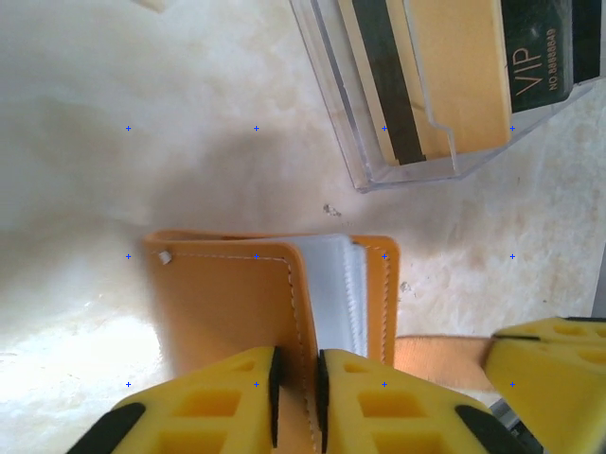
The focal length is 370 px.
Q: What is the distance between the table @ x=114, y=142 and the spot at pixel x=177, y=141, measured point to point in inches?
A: 0.8 inches
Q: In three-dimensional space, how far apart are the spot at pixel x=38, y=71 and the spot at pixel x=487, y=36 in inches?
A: 5.9 inches
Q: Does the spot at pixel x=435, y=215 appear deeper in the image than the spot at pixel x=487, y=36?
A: Yes
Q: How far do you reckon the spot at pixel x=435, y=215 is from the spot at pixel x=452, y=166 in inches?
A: 3.0 inches
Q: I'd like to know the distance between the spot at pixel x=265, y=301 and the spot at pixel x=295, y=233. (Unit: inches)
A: 3.2 inches
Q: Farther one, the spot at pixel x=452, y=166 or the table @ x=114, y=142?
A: The spot at pixel x=452, y=166
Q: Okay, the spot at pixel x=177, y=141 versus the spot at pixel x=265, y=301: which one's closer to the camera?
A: The spot at pixel x=265, y=301
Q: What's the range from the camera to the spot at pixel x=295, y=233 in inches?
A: 6.6 inches
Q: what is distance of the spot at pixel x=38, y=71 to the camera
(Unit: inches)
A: 4.1 inches
